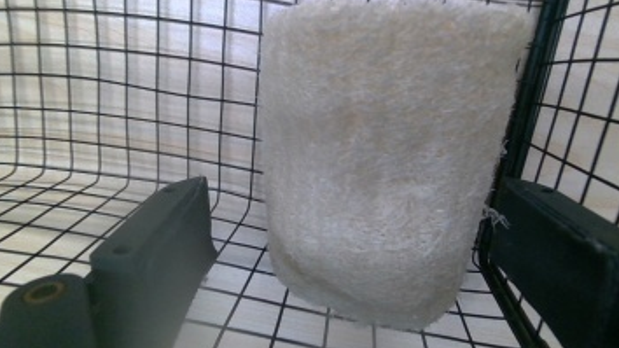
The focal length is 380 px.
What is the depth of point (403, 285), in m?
0.091
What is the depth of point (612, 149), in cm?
13.2
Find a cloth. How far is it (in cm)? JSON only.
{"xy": [385, 156], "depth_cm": 8.1}
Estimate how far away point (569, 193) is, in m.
0.138
